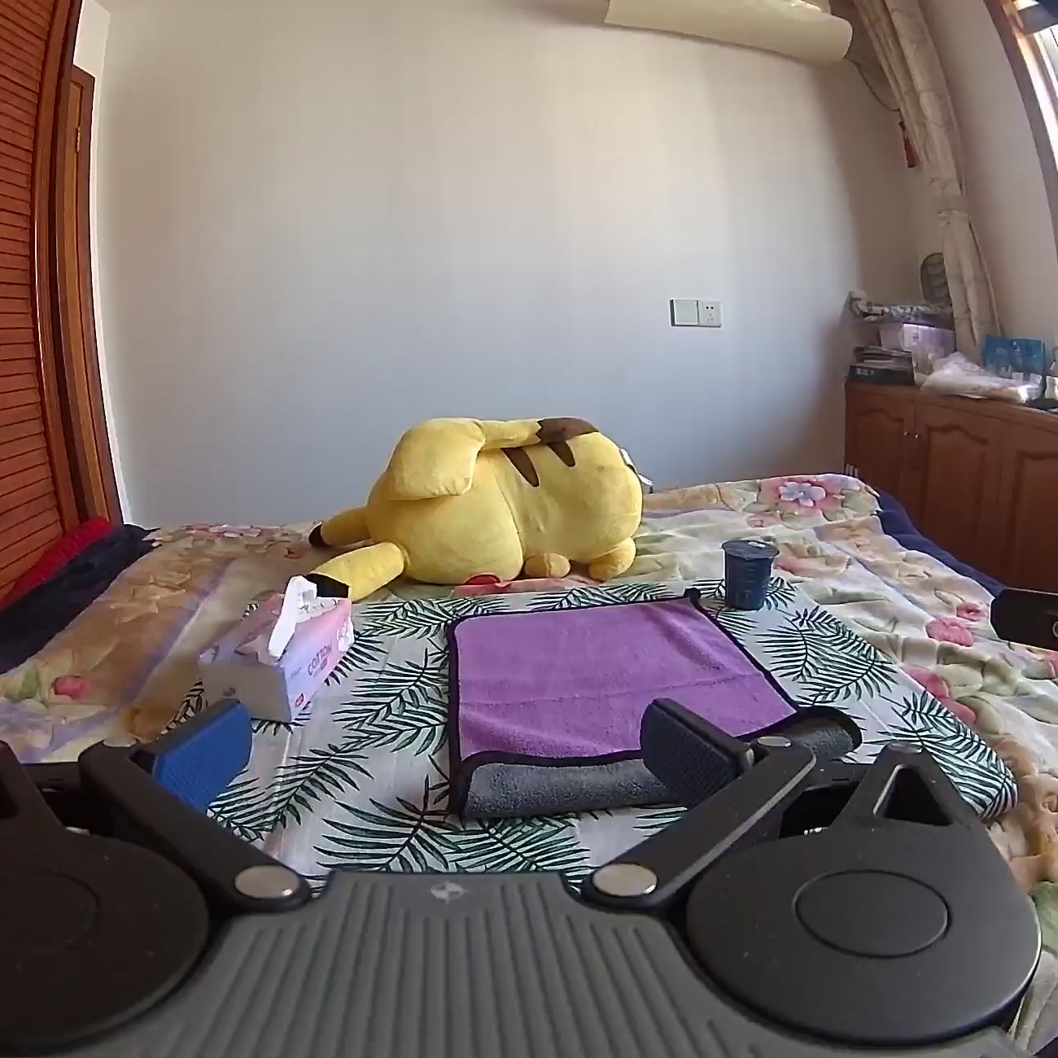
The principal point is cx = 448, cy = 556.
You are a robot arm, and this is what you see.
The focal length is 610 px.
Prompt: Camera-frame coordinates of the dark blue cup (x forward, y right, z down), in meters?
Response: (0.587, 0.315, 0.011)

Prompt: Suppose the camera sits at the origin with axes x forward, y right, z down. Where, in meters, is the yellow plush toy?
Response: (0.759, 0.055, -0.063)

